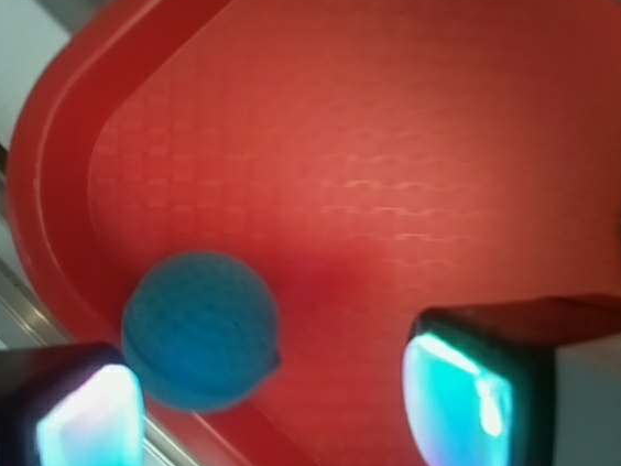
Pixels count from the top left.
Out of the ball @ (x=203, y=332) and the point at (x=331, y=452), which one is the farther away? the point at (x=331, y=452)
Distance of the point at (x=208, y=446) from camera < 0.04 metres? no
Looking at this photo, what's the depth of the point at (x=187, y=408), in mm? approx. 78 millimetres
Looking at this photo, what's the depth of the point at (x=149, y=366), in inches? approx. 3 inches
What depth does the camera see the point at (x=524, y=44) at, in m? approx. 0.12 metres
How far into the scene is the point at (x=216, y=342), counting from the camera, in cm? approx. 8 centimetres
